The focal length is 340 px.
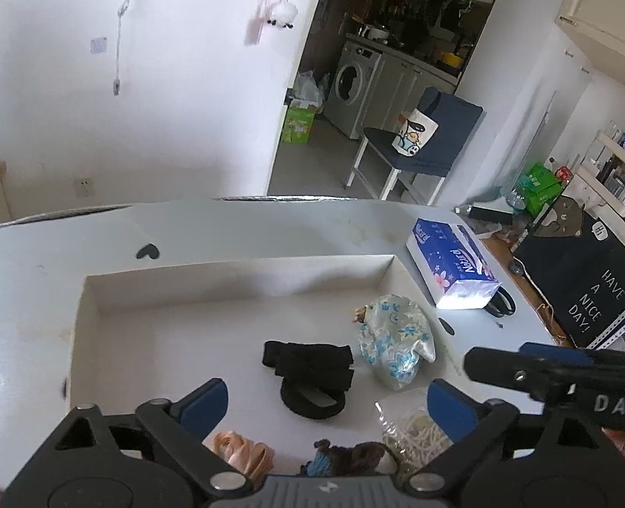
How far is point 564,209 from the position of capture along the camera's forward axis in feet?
4.11

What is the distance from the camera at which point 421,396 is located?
28.5 centimetres

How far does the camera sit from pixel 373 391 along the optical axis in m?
0.29

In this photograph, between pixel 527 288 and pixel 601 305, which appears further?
pixel 527 288

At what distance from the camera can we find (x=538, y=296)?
4.540ft

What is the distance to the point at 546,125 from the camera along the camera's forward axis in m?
1.47

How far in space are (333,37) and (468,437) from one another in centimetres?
353.0

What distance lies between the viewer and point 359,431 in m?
0.26

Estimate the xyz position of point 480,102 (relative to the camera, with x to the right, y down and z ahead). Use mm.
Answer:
(889, -863, 1547)

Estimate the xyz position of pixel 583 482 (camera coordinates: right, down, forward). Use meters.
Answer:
(0.056, 0.044, 0.040)

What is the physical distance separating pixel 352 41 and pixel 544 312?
270.6cm

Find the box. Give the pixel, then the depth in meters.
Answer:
(238, 273), 0.315 meters

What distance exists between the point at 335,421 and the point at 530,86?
1.79 meters

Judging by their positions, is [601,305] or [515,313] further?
[601,305]

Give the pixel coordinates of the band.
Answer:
(310, 368)

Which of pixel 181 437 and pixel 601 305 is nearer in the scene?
pixel 181 437

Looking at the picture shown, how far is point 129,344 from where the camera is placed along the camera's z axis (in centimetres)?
26.6

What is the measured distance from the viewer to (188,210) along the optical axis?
42.7cm

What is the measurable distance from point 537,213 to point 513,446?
75.10 inches
